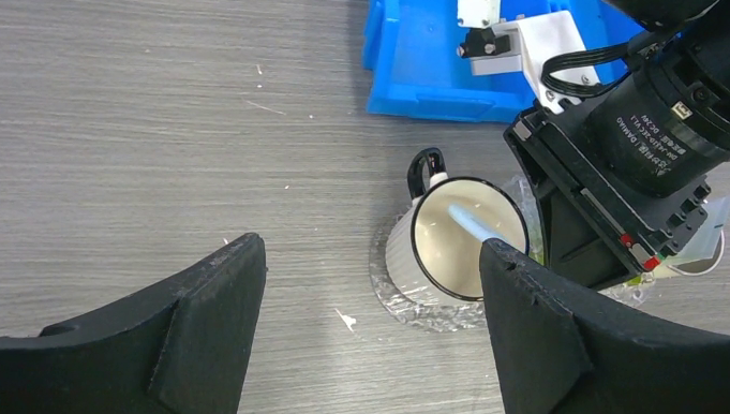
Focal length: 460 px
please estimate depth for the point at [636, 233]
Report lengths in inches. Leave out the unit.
8.7
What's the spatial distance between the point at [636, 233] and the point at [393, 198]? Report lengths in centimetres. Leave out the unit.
23.2
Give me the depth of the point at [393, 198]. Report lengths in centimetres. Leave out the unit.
42.7
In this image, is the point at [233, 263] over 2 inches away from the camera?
yes
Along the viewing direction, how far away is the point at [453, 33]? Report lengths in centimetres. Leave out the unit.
48.7
